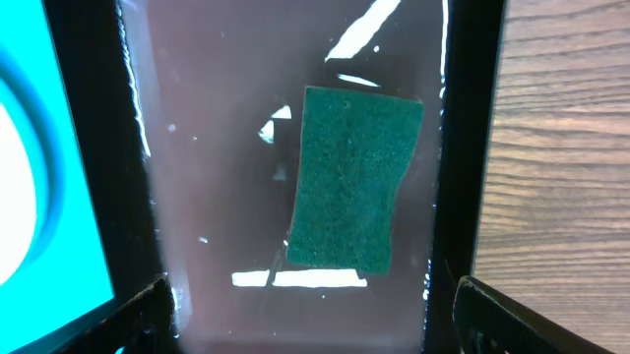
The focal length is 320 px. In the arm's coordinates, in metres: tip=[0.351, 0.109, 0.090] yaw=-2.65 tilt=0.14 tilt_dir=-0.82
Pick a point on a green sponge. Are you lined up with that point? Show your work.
Green sponge: pixel (359, 126)
Going straight down, the gripper lands at: (317, 204)
Gap right in the image ~ 0.019 m
Gap up in the image ~ 0.041 m
Image right, in the arm's axes = (cos(yaw), sin(yaw)) = (cos(-2.65), sin(-2.65)) = (-0.882, -0.472)
Image up, in the arm's axes = (-sin(yaw), cos(yaw)) = (0.472, -0.882)
Move = gap right * image right + gap up * image up = 0.019 * (-0.882, -0.472) + 0.041 * (0.472, -0.882) = (0.003, -0.045) m
Goal = tip + move = (0.351, 0.109) + (0.003, -0.045) = (0.354, 0.064) m
Length of the move = sqrt(0.003**2 + (-0.045)**2) = 0.045 m
Lined up (within 0.02 m)? 0.045 >= 0.02, so no
